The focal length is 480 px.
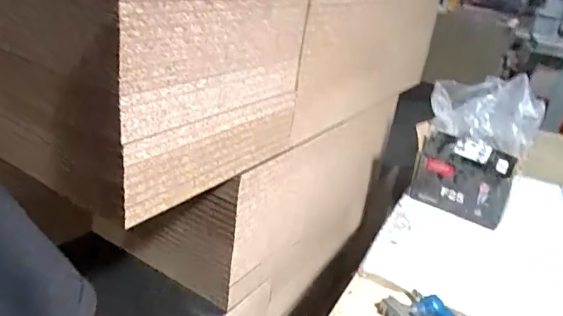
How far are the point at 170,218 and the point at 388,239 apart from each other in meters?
0.481

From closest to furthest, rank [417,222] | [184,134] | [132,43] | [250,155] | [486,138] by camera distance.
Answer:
[132,43] < [184,134] < [250,155] < [486,138] < [417,222]

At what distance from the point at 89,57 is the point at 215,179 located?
0.271 metres

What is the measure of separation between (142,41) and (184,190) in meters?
0.242

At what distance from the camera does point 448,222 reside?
1.207 meters

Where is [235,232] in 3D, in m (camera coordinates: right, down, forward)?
(-0.084, 0.137, 0.881)

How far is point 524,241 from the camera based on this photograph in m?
1.100

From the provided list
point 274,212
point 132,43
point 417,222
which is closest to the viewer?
point 132,43

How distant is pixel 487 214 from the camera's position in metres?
1.136

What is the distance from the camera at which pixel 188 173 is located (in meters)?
0.722

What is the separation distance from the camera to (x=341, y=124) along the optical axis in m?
1.093

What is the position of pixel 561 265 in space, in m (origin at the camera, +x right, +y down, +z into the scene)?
(0.585, 0.224, 1.009)

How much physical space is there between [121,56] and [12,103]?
0.896 ft

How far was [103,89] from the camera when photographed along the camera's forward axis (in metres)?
0.596

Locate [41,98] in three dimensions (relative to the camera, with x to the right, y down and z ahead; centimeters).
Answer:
(-34.2, -8.4, 68.7)

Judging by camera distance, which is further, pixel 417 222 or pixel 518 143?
pixel 417 222

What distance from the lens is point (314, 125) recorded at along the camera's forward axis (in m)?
1.086

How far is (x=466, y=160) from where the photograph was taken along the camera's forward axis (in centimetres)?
107.6

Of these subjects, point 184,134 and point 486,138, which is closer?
point 184,134

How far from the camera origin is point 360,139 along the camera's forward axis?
46.47 inches

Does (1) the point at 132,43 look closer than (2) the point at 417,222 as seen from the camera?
Yes

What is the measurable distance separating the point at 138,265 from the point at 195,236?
181 mm

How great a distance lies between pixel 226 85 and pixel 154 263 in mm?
494
